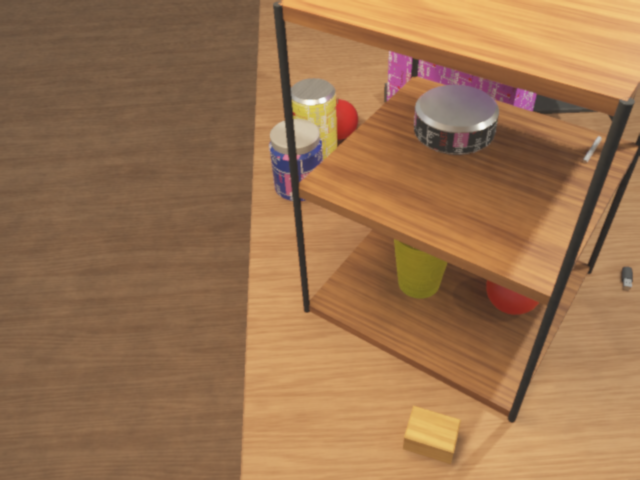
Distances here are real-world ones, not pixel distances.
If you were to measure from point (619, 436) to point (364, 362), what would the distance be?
0.882 feet

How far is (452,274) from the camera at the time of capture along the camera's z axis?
2.500ft

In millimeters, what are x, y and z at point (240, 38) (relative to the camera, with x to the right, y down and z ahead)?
(-331, -840, 2561)

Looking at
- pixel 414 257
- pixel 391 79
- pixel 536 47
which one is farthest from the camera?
pixel 391 79

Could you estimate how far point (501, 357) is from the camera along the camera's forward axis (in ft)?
2.21

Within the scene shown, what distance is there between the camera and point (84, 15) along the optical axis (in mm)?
2778

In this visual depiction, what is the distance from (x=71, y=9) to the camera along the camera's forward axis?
9.276 feet

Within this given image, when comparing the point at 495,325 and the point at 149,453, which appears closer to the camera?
the point at 495,325

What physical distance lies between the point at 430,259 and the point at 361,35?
0.30 meters

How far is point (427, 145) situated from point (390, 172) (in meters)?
0.05

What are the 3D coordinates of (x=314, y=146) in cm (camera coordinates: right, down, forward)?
(-0.7, -12.6, 83.0)

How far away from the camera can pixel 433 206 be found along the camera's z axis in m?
0.58

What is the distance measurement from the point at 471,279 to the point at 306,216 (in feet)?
0.81

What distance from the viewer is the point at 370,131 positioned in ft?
2.19

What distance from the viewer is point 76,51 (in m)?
2.54

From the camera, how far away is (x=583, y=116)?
1.00 m

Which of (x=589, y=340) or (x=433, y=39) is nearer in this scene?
(x=433, y=39)

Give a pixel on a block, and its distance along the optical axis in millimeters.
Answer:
(431, 434), 600 millimeters
